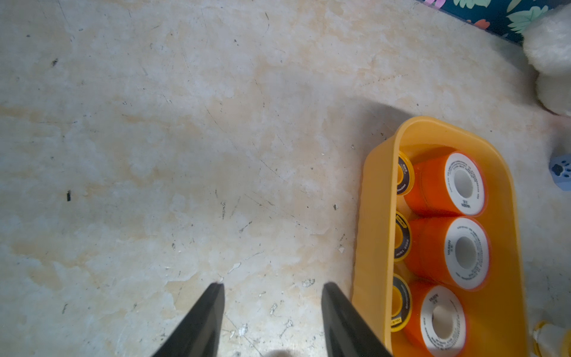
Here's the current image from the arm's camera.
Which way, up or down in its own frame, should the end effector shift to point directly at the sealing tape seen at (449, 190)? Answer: Down
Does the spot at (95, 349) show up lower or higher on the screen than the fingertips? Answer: Lower
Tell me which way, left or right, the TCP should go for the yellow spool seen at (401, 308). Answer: Right
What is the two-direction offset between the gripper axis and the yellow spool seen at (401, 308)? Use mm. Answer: Right 131 mm, down 120 mm
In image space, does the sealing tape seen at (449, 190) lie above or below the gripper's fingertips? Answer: Above
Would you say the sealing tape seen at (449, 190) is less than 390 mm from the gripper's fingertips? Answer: Yes
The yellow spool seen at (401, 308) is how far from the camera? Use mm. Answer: 210 mm
